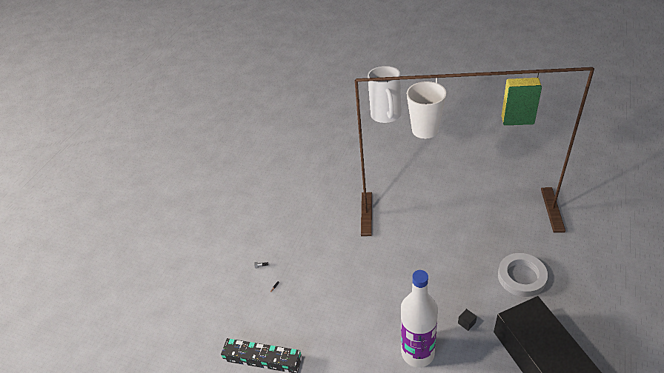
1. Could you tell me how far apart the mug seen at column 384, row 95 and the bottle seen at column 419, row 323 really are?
The distance separating the mug seen at column 384, row 95 and the bottle seen at column 419, row 323 is roughly 0.51 metres.
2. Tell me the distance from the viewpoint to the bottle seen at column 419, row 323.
From where the picture was taken, the bottle seen at column 419, row 323 is about 1.11 metres away.
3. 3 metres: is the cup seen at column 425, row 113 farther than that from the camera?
No.
